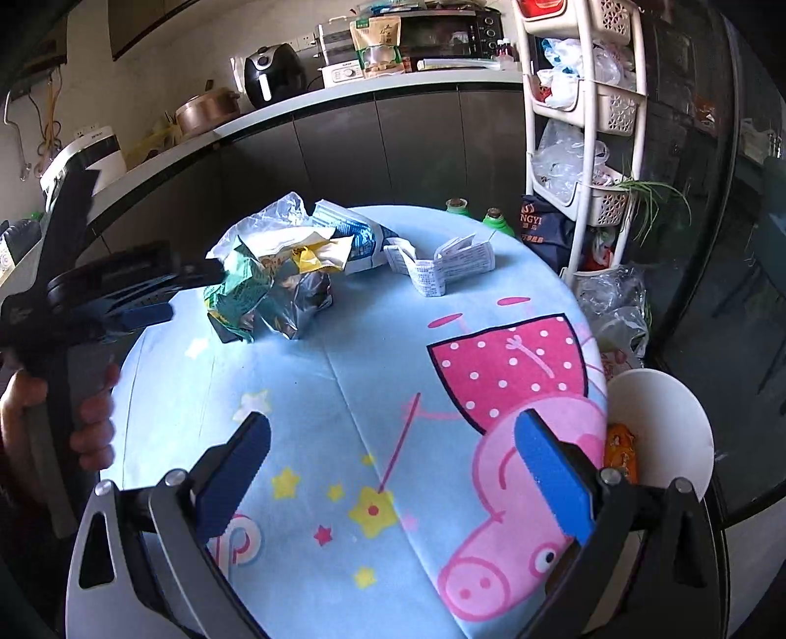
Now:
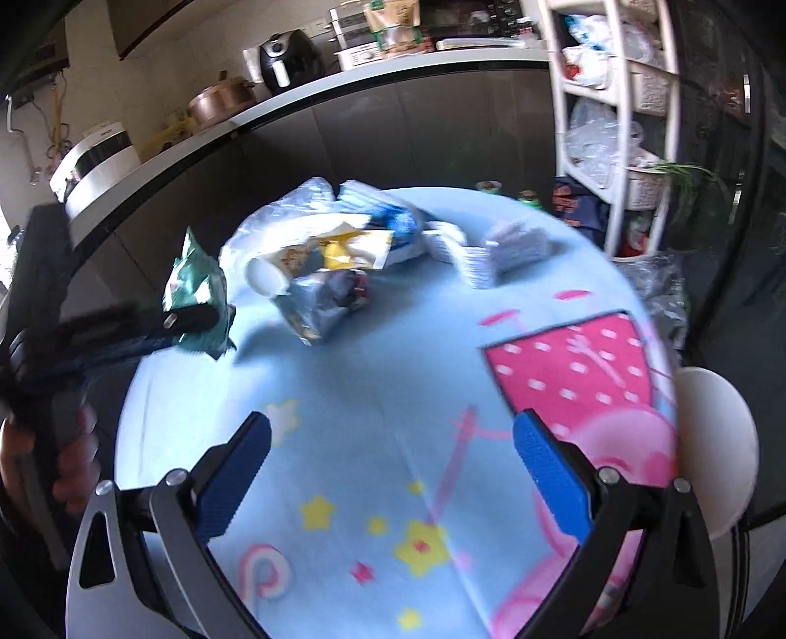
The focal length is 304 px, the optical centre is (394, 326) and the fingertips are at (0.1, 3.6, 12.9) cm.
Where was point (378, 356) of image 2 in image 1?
[340, 351]
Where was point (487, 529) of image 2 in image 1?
[430, 495]
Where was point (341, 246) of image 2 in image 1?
[312, 253]
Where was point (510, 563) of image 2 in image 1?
[451, 525]
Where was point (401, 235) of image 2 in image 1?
[364, 247]
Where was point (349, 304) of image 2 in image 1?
[319, 302]
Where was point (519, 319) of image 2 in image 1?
[463, 322]
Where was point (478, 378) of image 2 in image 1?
[425, 370]
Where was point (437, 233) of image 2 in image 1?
[396, 248]
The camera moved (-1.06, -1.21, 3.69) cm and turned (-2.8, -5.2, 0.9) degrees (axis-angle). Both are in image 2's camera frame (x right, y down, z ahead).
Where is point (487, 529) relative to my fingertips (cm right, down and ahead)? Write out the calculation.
Same point in image 1: (430, 495)
Lens distortion: too large to triangulate
Depth ~ 12.6 cm
Right of the camera ~ 4.8 cm
Down from the camera ~ 10.5 cm
From the fingertips = (right, down, depth) - fingertips = (4.8, 10.5, 12.6) - (0.1, 3.6, 12.9) = (4.7, 6.9, -0.3) cm
Is that point where the fingertips would close? no
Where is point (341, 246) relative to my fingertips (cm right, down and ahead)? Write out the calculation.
Same point in image 1: (312, 253)
Lens distortion: small
With the camera's turn undone = (312, 253) rotated by (2.8, 5.2, -0.9) degrees = (339, 240)
Disparity in y = 240 - 246 = -6 px, too small to triangulate
Depth ~ 24.5 cm
Right of the camera ~ -4.5 cm
Down from the camera ~ -6.7 cm
From the fingertips = (right, down, depth) - fingertips = (-4.5, -6.7, 24.5) - (0.1, 3.6, 12.9) = (-4.6, -10.3, 11.6) cm
Is that point where the fingertips would close? no
